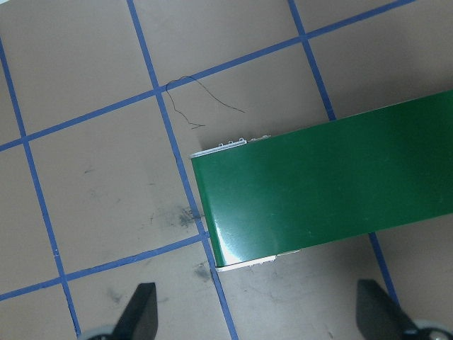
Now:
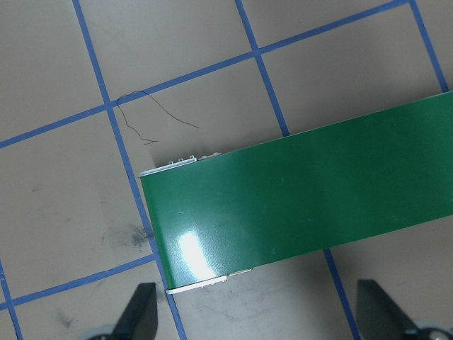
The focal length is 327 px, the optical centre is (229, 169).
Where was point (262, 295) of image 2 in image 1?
[306, 277]
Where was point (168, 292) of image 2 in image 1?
[216, 270]
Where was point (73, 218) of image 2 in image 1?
[124, 199]
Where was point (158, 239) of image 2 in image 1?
[209, 218]
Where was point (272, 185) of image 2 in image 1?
[322, 167]
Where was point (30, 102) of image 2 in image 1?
[83, 87]
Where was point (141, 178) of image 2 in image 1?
[192, 160]
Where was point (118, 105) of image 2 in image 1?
[167, 91]
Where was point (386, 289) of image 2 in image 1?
[434, 275]
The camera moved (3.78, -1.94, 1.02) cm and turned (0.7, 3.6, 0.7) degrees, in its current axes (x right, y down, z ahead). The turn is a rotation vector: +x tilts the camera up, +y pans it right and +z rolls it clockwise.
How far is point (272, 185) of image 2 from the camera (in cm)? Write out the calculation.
Match in image 1: (322, 167)
Lens distortion: small
Corrected for the turn = (322, 167) rotated by (-0.7, -3.6, -0.7) degrees = (300, 170)
Disparity in x = 300 - 272 = 28 px
Pixels from centre = 300 - 229 = 71 px
Depth = (focal length × move right - pixels from centre × move ahead) / disparity = (327 × 3.78 - 71 × 1.02) / 28 = (1236.06 - 72.42) / 28 = 1163.64 / 28 = 41.6 cm
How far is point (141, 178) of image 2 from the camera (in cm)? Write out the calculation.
Match in image 1: (192, 160)
Lens distortion: small
Corrected for the turn = (192, 160) rotated by (-0.7, -3.6, -0.7) degrees = (171, 165)
Disparity in x = 171 - 141 = 30 px
Pixels from centre = 171 - 229 = -58 px
Depth = (focal length × move right - pixels from centre × move ahead) / disparity = (327 × 3.78 - (-58) × 1.02) / 30 = (1236.06 - (-59.16)) / 30 = 1295.22 / 30 = 43.2 cm
